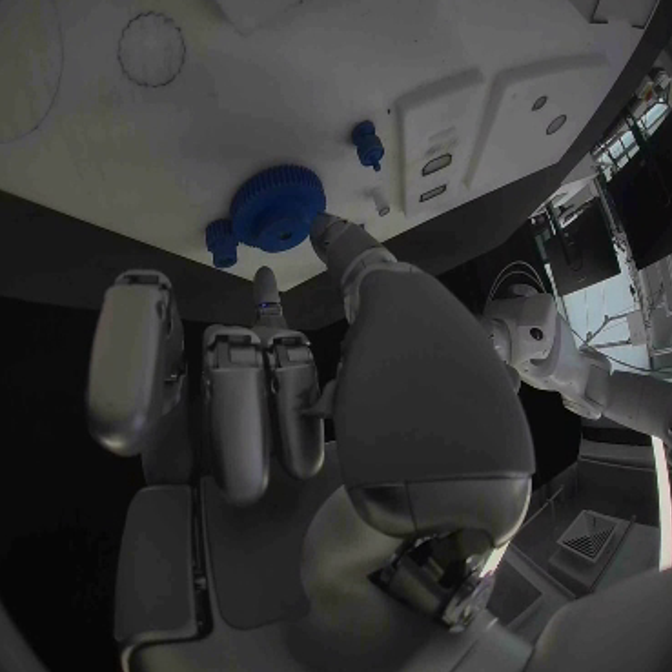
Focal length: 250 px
the point at column 468, row 241 depth (from camera): 41.7 centimetres.
the point at column 516, row 221 depth (from camera): 40.5 centimetres.
the point at column 352, row 208 depth (from camera): 18.2 centimetres.
the point at column 221, row 206 depth (from camera): 12.5 centimetres.
the point at column 153, row 110 depth (from camera): 5.9 centimetres.
the point at column 221, row 237 depth (from camera): 13.3 centimetres.
